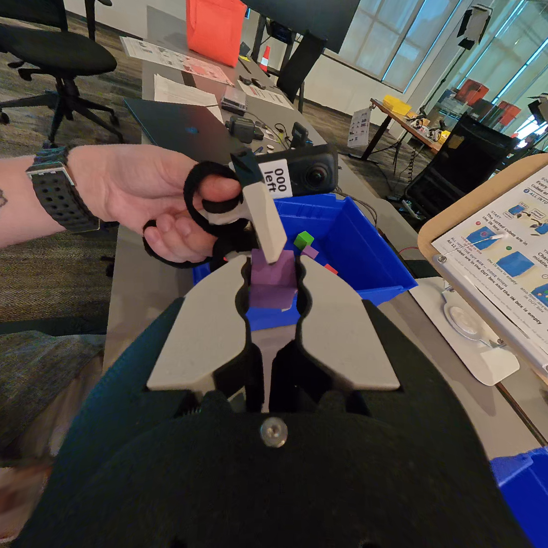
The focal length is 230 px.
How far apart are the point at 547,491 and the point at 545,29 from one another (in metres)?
7.642

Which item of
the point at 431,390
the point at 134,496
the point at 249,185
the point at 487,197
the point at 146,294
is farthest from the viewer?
the point at 487,197

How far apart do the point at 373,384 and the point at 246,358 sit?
0.037m

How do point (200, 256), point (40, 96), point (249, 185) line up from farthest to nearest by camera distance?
point (40, 96) > point (200, 256) > point (249, 185)

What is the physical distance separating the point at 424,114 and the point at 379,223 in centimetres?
275.3

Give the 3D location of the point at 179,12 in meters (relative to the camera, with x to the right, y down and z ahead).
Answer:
(-1.318, -3.654, 3.212)

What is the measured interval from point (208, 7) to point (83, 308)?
5.295ft

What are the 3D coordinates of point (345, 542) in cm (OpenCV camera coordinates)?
(1.1, 4.3, 3.7)

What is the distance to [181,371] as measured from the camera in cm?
6.6

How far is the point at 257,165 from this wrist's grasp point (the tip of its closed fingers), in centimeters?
6.4

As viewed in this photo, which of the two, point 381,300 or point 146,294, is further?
point 381,300

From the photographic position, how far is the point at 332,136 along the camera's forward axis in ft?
12.315

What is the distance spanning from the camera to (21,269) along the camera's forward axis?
0.942 meters

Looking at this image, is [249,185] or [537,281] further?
[537,281]

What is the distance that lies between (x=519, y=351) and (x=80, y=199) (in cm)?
55.2

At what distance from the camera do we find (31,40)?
1.207m

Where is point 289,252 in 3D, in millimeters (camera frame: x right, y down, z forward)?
(9, -13, 136)

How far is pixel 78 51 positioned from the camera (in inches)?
51.52

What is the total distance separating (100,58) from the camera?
4.418ft

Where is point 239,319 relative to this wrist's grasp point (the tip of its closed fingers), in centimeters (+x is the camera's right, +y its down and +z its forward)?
(-1.3, 2.5, -6.1)

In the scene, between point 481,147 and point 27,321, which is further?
point 481,147

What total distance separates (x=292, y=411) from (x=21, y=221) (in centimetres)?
31.5

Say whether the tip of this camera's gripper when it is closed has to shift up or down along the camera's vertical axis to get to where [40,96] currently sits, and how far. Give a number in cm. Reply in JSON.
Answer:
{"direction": "up", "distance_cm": 112.1}

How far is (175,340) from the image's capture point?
0.076 m

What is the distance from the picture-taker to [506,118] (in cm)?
486.8

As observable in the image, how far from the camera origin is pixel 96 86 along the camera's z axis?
2.141 metres

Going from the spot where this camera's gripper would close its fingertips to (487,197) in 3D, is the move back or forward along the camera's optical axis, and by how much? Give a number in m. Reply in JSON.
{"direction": "forward", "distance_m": 0.243}
